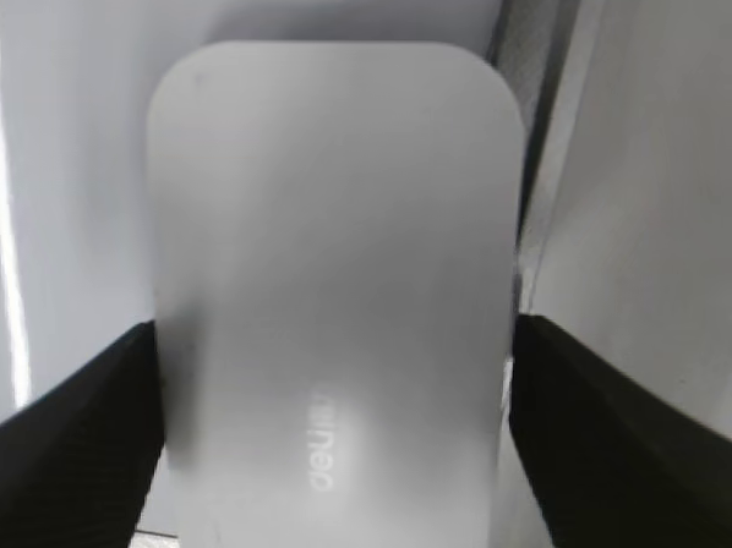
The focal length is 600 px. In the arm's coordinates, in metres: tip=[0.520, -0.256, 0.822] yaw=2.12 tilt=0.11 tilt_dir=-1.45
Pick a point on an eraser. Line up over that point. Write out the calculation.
Eraser: at (334, 279)
Where the gripper would land: (337, 357)
Gap right in the picture ≈ 0.001 m
Gap up in the picture ≈ 0.024 m
Picture right, in the arm's axes = (cos(yaw), sin(yaw)) = (cos(2.12), sin(2.12)) = (-0.522, 0.853)
Picture up, in the arm's axes = (-sin(yaw), cos(yaw)) = (-0.853, -0.522)
Move = gap right · picture right + gap up · picture up = 0.001 · (-0.522, 0.853) + 0.024 · (-0.853, -0.522) = (-0.021, -0.012) m
Goal = tip + move = (0.520, -0.256) + (-0.021, -0.012) = (0.499, -0.268) m
Length of the move = √((-0.021)² + (-0.012)²) = 0.024 m
Lined up already (within 0.02 m)? 0.024 ≥ 0.02, so no
